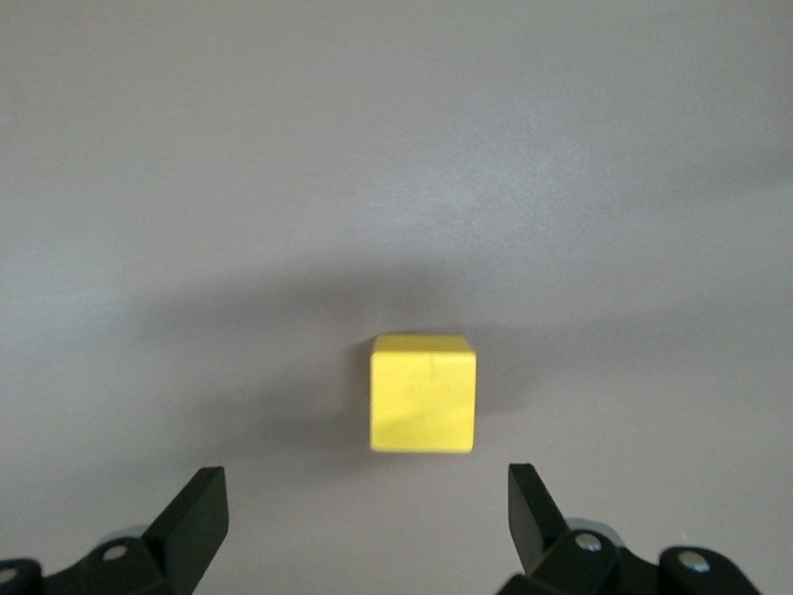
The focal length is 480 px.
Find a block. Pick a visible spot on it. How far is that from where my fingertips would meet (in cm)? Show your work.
Where the fingertips would meet: pixel (368, 474), depth ≈ 16.4 cm
Block: pixel (423, 392), depth ≈ 23.0 cm
Forward = object depth − fingertip depth = 23.0 − 16.4 = 6.6 cm
Right of the fingertips ≈ 2.2 cm
Down from the fingertips ≈ -1.5 cm
Distance = √(forward² + right² + down²) = √(6.6² + 2.2² + (-1.5)²) = 7.1 cm
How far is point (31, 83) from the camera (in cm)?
26.0
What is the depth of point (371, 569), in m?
0.289
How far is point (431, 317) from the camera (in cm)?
27.3
